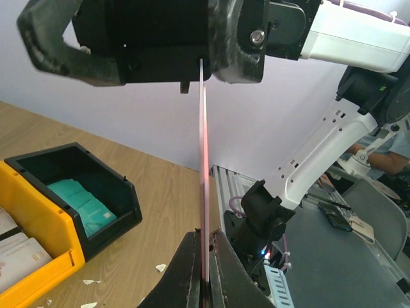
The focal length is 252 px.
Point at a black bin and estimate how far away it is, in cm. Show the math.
Position in the image: (115, 224)
Opposite edges: (49, 149), (120, 235)
Apparent span = √((120 − 49)² + (235 − 149)²) = 112 px
True span ≈ 18.5 cm
Distance from the camera = focal length × true span ÷ apparent span = 252 × 18.5 ÷ 112 = 41.6 cm
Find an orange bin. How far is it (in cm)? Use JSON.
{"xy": [38, 218], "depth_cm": 32.8}
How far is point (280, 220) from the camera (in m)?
0.426
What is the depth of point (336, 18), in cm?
25.1
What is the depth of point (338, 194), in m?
1.044
